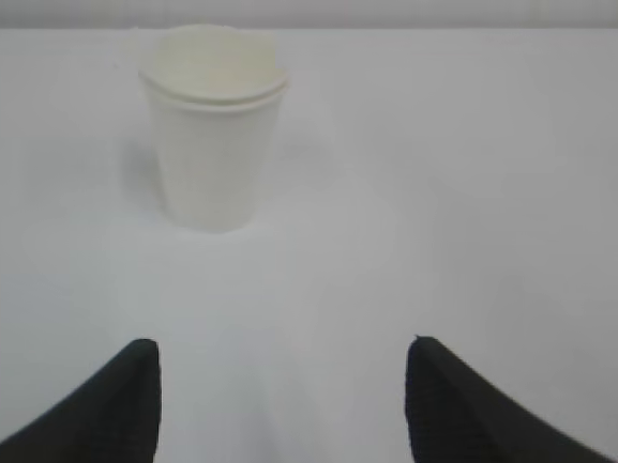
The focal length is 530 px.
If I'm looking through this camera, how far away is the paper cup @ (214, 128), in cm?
24.0 cm
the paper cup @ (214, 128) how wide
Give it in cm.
6.2 cm
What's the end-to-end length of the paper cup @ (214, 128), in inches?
4.2 in
